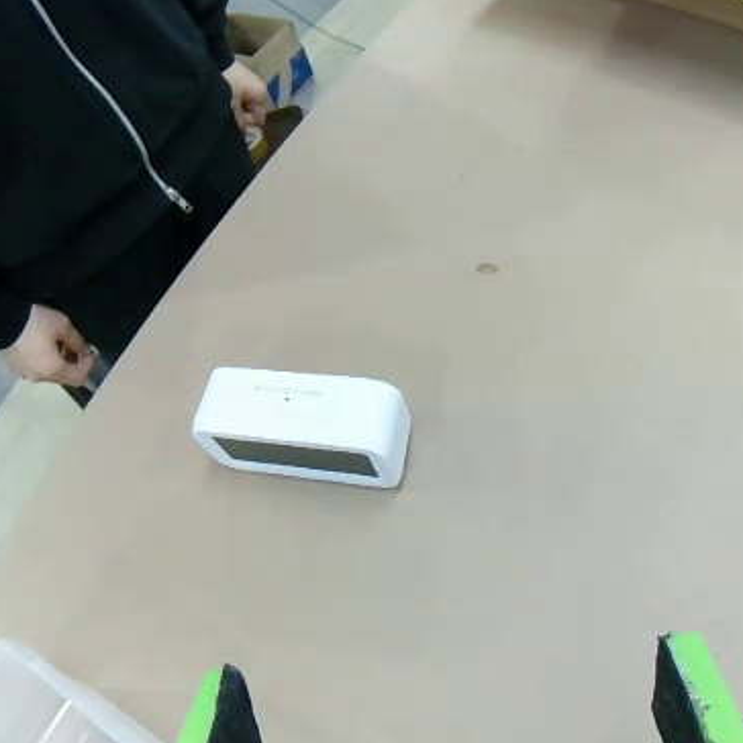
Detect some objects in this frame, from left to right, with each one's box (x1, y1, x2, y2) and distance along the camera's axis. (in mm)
white rectangular device: [192, 367, 410, 488], 453 mm
cardboard box: [229, 14, 312, 108], 1748 mm

